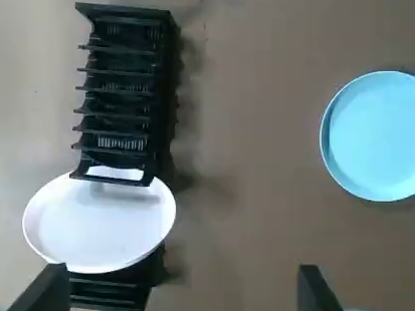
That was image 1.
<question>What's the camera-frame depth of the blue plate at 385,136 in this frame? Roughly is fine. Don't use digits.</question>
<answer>Fifty-six centimetres</answer>
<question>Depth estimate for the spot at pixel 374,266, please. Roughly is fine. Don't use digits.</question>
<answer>Fifty-nine centimetres</answer>
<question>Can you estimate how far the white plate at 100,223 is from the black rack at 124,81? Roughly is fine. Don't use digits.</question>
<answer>Nineteen centimetres</answer>
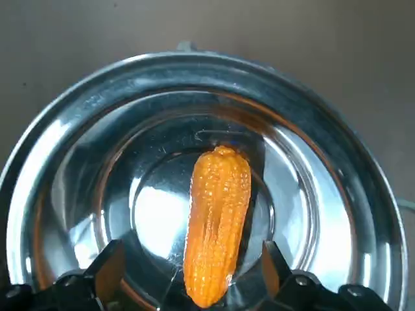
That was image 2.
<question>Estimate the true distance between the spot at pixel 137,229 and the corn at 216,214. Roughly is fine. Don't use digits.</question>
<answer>Nine centimetres</answer>
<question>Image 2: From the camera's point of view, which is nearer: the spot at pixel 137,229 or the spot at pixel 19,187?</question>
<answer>The spot at pixel 19,187</answer>
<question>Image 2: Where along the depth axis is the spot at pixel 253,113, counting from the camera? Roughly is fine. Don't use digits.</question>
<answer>Twenty centimetres</answer>
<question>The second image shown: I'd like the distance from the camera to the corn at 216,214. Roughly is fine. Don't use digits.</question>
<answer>Eighteen centimetres</answer>
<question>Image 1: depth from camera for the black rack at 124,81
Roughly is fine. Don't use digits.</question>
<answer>Fifty-three centimetres</answer>
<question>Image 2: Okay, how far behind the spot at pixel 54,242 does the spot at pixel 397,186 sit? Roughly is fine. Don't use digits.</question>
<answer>Six centimetres</answer>
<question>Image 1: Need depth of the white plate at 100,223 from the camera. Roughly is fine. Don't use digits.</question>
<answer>Fifty centimetres</answer>
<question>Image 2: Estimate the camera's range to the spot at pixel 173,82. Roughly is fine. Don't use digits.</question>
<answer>Fifteen centimetres</answer>
